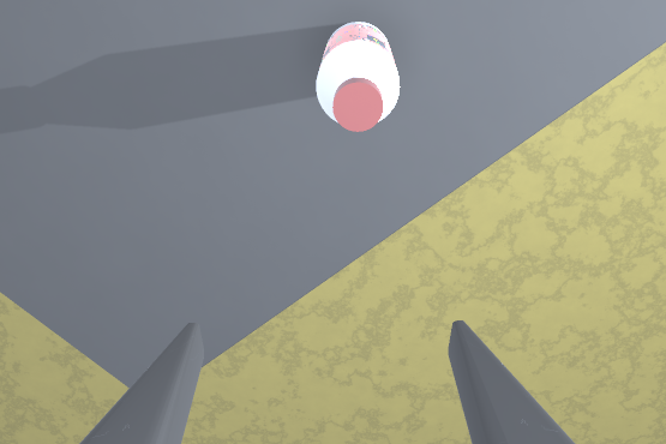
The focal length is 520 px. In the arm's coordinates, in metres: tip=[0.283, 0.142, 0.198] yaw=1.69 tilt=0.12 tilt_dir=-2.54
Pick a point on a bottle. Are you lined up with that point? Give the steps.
Bottle: pixel (358, 76)
Going straight down, the gripper lands at: (344, 108)
Error right in the image ≈ 0.008 m
Error up in the image ≈ 0.014 m
Image right, in the arm's axes = (cos(yaw), sin(yaw)) = (cos(1.69), sin(1.69)) = (-0.119, 0.993)
Image up, in the arm's axes = (-sin(yaw), cos(yaw)) = (-0.993, -0.119)
Move = error right × image right + error up × image up = 0.008 × (-0.119, 0.993) + 0.014 × (-0.993, -0.119) = (-0.015, 0.006) m
New position = tip + move = (0.283, 0.142) + (-0.015, 0.006) = (0.268, 0.148) m
Distance to move = √((-0.015)² + 0.006²) = 0.016 m
Lined up (within 0.02 m)? 0.016 < 0.02, so yes
